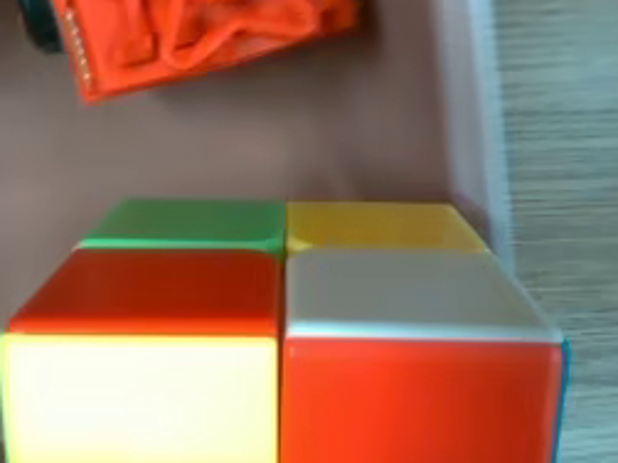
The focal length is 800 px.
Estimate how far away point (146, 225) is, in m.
0.102
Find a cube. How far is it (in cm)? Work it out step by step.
Pixel: (424, 348)
Edge pixels: (281, 413), (557, 420)
Apparent span = √((557 - 281)² + (420 - 413)²) = 276 px
Real span ≈ 2.6 cm
Depth = focal length × real span / apparent span = 800 × 2.6 / 276 = 7.5 cm
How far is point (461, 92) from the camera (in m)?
0.128
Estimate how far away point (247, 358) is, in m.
0.073
